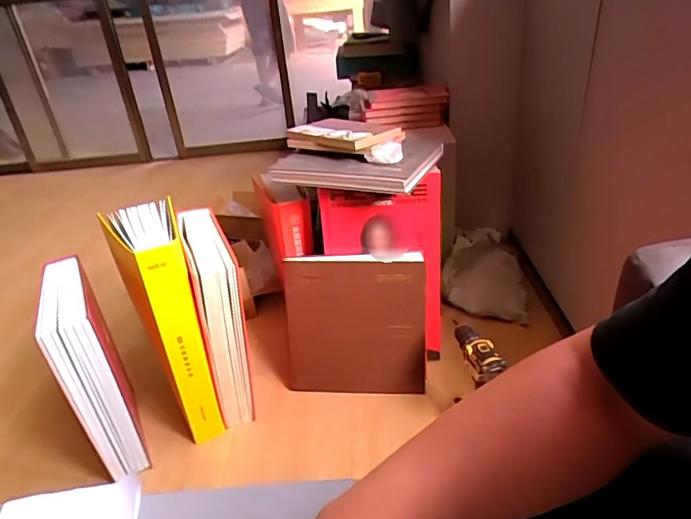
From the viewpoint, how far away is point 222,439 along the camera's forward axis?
117.8cm

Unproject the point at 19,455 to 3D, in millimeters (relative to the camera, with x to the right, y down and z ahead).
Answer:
(-750, 451, 1132)

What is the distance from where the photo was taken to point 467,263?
1511mm

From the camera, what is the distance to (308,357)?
49.52 inches

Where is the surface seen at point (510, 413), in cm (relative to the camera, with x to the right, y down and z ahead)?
(11.8, 11.0, 35.0)

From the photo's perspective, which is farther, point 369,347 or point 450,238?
point 450,238

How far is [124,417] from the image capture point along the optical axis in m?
1.032

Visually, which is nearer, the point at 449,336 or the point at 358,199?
the point at 358,199

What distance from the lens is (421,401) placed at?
120.2cm

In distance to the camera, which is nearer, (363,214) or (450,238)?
(363,214)

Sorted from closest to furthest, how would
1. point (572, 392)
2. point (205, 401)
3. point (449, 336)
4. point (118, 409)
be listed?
1. point (572, 392)
2. point (118, 409)
3. point (205, 401)
4. point (449, 336)

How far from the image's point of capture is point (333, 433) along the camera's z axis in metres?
1.206

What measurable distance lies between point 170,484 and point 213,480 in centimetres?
9.3

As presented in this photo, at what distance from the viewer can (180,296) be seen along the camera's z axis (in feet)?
3.279

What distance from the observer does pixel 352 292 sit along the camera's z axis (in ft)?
3.878

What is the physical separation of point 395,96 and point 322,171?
1.833 ft

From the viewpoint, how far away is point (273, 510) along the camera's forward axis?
1.626 feet

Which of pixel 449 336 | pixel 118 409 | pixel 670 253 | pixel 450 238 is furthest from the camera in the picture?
pixel 450 238

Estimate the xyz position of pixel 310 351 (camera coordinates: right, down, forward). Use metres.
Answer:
(-0.090, 0.234, 1.254)

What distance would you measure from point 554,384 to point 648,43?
1.182m

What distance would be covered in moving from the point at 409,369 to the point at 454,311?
0.977ft

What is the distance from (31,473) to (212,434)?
1.293 ft

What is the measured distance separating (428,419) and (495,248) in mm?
652
